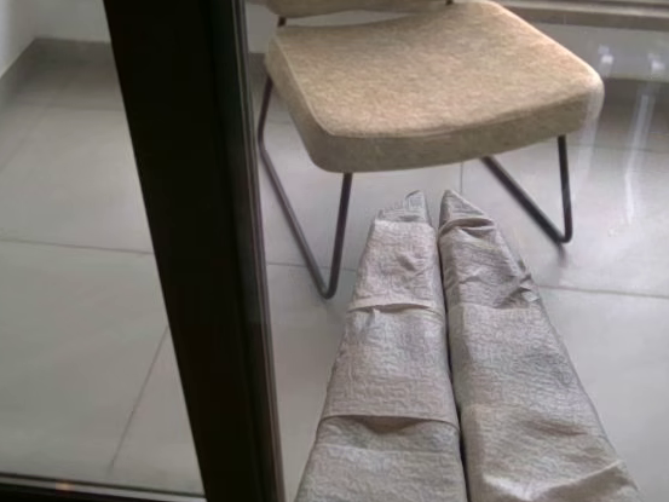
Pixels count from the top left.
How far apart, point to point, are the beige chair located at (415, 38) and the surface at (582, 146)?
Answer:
Estimated: 0.59 m.
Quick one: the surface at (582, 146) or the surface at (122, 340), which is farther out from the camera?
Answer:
My answer is the surface at (582, 146).
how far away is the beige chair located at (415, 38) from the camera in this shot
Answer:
The depth is 1.79 m.
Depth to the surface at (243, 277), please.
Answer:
Approximately 0.87 m.
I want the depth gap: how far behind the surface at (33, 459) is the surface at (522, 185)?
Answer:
by 0.52 m
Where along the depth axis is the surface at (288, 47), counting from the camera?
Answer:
It's about 1.73 m away.
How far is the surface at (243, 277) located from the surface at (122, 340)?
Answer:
It comes to 0.85 m.
